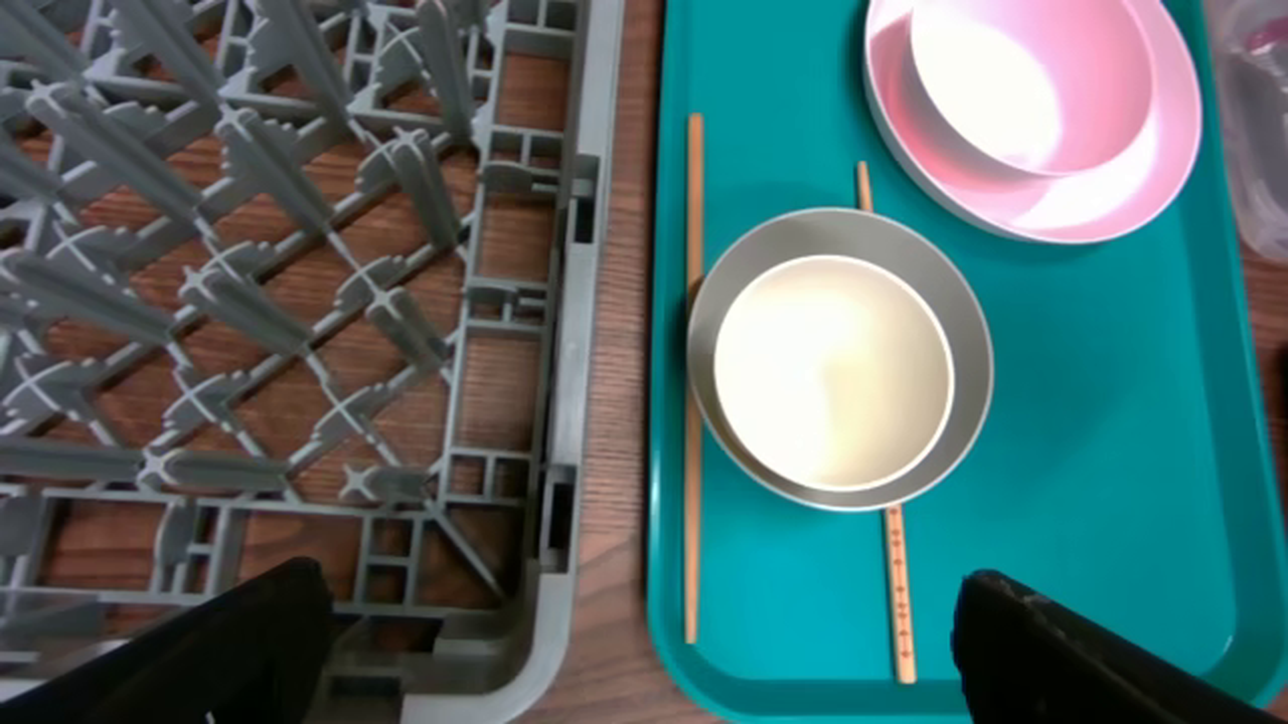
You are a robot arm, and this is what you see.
Find the true width of the light grey bowl seen at (x=969, y=373). No need to be exact.
12 cm
Please report the distance between the lens and the small white cup seen at (x=830, y=373). No need to be exact.
21 cm
In terms of depth, which comes first from the camera: the larger round plate seen at (x=1128, y=171) or the light grey bowl seen at (x=969, y=373)?
The light grey bowl
Checking: how far is the small pale pink dish seen at (x=1009, y=81) from my camera right now? No need to be exact.
35 cm
